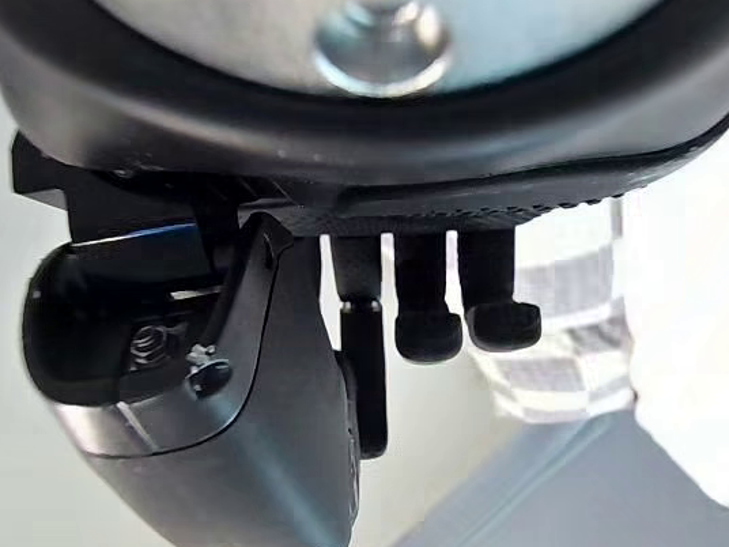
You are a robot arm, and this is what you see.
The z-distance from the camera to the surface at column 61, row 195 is 2.4 in.
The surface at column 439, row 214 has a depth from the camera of 3.2 in.
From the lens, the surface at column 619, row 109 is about 2.0 in away.
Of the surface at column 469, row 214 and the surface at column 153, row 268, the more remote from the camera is the surface at column 469, row 214.
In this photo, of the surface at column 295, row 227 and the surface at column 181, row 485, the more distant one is the surface at column 295, row 227.
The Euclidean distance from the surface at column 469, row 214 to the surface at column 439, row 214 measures 0.2 in.
